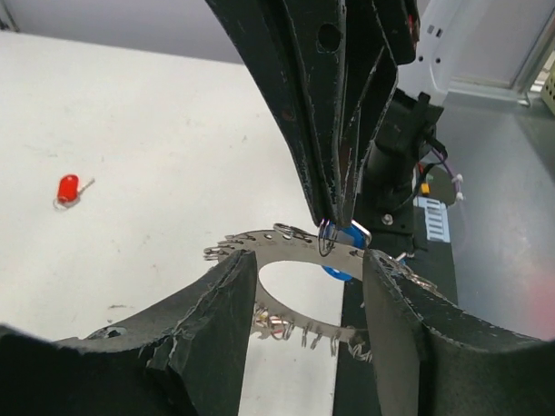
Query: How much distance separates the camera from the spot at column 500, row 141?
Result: 610 millimetres.
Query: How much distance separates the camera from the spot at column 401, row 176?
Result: 495 millimetres.
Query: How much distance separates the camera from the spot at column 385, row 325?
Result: 101 millimetres.
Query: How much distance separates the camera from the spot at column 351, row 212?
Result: 171 millimetres.
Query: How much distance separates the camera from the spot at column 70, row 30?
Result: 811 millimetres.
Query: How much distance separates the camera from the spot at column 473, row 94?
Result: 690 millimetres.
